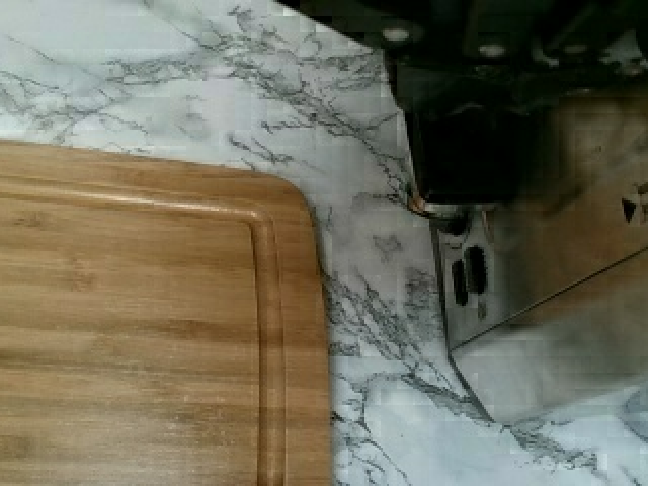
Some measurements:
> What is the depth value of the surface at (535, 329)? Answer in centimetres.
17.5 centimetres
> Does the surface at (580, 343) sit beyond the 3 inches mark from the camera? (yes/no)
yes
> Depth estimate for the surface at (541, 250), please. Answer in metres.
0.168 metres
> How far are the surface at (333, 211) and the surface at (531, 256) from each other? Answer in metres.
0.120 metres
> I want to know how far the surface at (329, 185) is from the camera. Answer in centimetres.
28.3 centimetres
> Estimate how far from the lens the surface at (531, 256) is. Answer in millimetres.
173 millimetres
